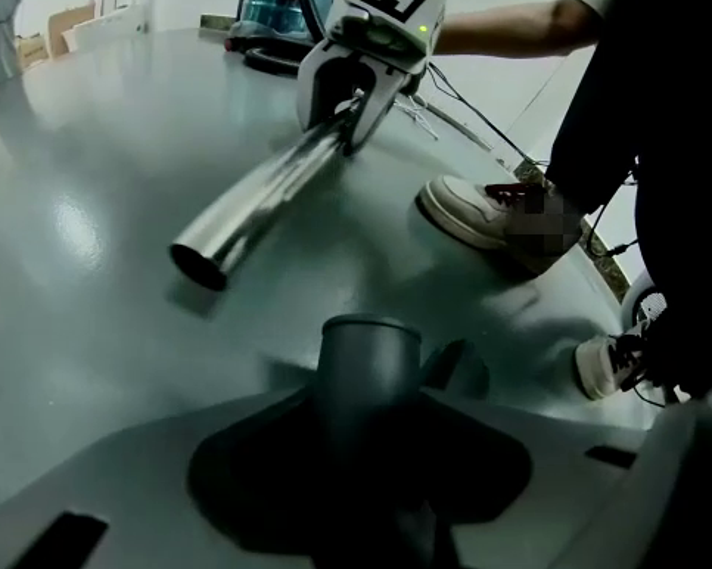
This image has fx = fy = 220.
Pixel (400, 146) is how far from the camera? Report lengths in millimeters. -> I'd say 398 millimeters.
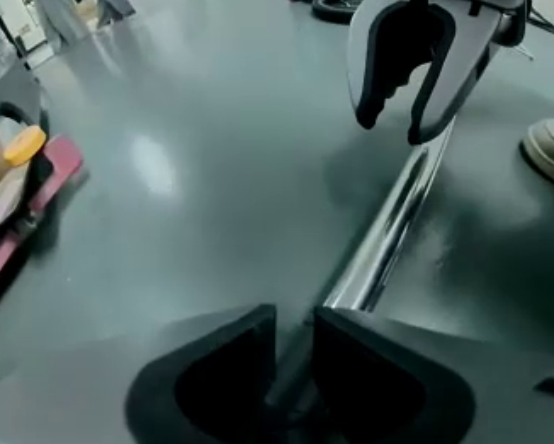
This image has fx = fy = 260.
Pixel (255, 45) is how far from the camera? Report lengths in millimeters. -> I'd say 510 millimeters.
